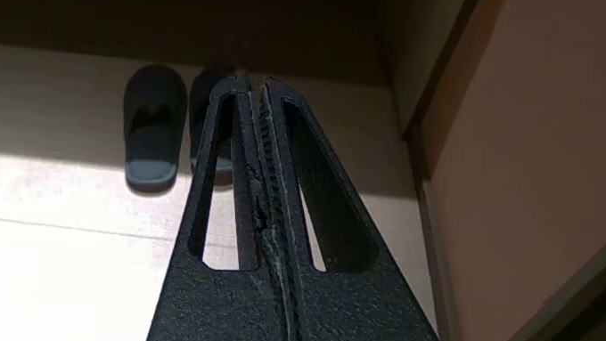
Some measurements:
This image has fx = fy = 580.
Is the spot at pixel (332, 20) nearer the camera than the spot at pixel (224, 247) is? Write 1 for yes and 0 for no.
0
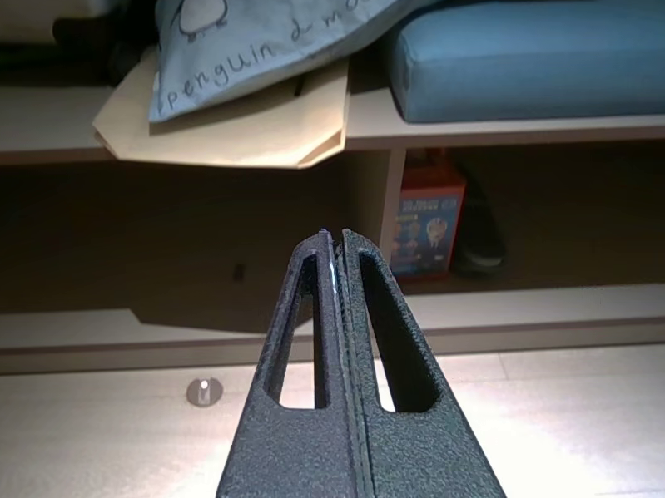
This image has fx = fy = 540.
Is the spot at pixel (184, 419) nearer the camera than the spot at pixel (250, 161) is? Write 1 for yes and 0 for no.
0
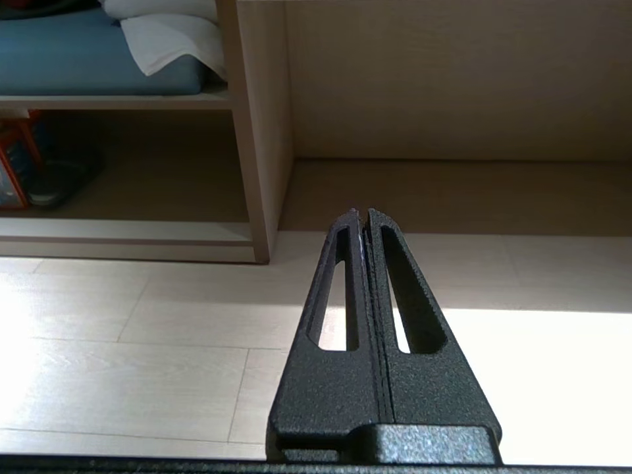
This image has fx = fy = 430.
Is the spot at pixel (213, 131) nearer the camera than the spot at pixel (217, 370) is? Write 1 for yes and 0 for no.
0
